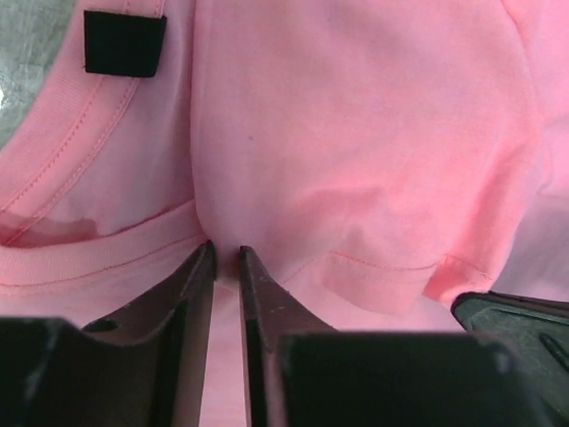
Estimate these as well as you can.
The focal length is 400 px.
Query: Looking at this frame, how far are the fingertips from the small black tag at (122, 43)?
Result: approx. 7.9 cm
Query: Distance of the pink cloth at (355, 119) from the lens?
Result: approx. 14.9 cm
Query: Relative to my fingertips, how far to the side is the pink cloth at (355, 119)?
Result: right 4.8 cm
